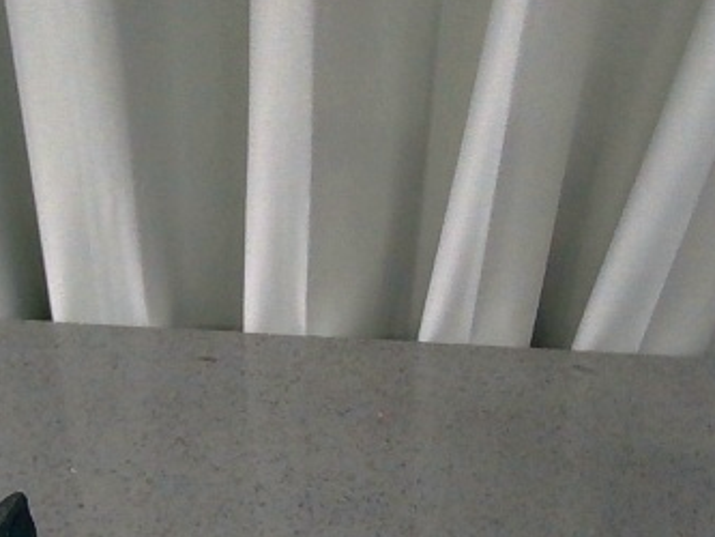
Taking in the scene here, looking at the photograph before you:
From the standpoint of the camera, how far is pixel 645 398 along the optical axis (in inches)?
23.87

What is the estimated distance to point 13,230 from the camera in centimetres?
64.2

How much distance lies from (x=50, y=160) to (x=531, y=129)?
1.054 feet

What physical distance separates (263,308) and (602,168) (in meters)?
0.262

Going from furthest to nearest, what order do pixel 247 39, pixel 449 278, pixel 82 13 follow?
pixel 449 278, pixel 247 39, pixel 82 13

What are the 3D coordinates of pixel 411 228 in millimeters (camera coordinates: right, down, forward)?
(39, -28, 651)

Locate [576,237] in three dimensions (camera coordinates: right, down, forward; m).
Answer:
(0.159, -0.021, 0.640)

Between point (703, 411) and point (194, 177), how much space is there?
1.290 ft

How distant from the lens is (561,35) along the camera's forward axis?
533 millimetres

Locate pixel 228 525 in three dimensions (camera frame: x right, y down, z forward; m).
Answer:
(-0.073, 0.144, 0.469)

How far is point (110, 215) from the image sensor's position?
601 mm

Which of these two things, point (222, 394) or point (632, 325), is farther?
point (632, 325)

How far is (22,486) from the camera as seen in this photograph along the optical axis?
0.488m

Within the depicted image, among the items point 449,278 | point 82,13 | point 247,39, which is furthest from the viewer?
point 449,278

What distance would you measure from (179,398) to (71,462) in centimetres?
9.1

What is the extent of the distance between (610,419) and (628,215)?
0.456 feet

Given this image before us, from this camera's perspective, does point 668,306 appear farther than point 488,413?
Yes

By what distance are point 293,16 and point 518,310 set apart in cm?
26.9

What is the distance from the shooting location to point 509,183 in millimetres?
582

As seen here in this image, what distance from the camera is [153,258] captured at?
0.630m

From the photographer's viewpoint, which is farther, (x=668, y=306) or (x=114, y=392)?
(x=668, y=306)

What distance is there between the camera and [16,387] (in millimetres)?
576

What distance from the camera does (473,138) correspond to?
0.571m
